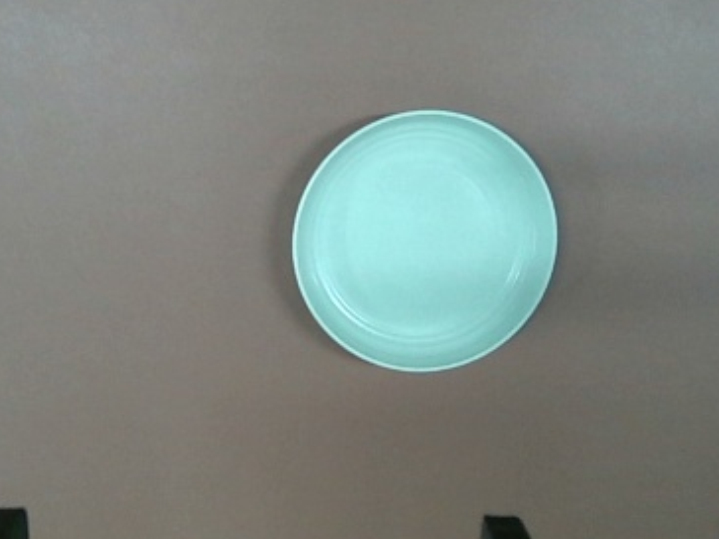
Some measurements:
Compute the depth of the spot at pixel (686, 508) in camera coordinates. In cm, please. Round it. 68 cm
What's the z-distance of the spot at pixel (356, 127) from the camera, in cm? Round it. 58 cm
What's the camera's distance to the spot at pixel (157, 83), in cm? Round it. 56 cm
Please tell me the depth of the spot at pixel (696, 522) as seen from the camera. In cm, please. Round it. 68 cm
Can you tell how far the spot at pixel (591, 441) is from the camera, in cm? Round it. 66 cm
